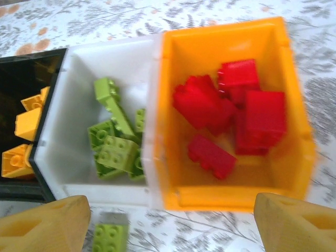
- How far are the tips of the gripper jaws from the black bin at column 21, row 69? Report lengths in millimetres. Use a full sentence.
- The black bin at column 21, row 69 lies roughly 295 millimetres from the fingertips.
